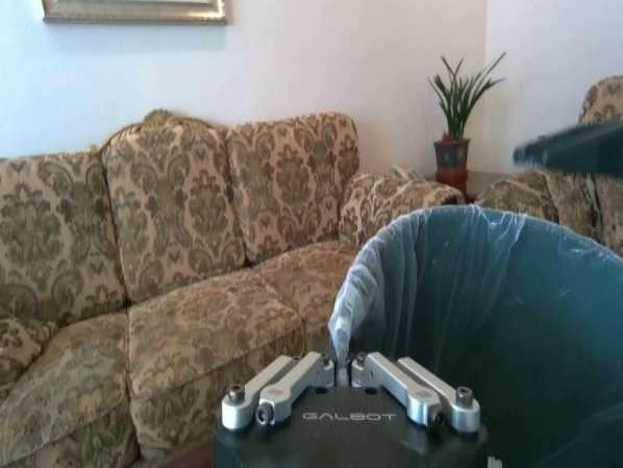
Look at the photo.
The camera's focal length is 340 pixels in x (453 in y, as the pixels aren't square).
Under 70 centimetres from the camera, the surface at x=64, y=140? No.
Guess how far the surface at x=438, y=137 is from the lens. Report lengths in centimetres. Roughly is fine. 269 centimetres from the camera.
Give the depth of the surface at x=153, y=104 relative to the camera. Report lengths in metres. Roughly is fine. 1.76 metres from the camera.
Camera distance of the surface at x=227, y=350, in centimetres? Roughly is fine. Estimated at 109 centimetres.
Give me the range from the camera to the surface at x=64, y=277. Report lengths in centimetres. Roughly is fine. It's about 137 centimetres away.
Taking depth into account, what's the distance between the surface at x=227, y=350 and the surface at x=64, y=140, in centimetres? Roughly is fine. Roughly 119 centimetres.
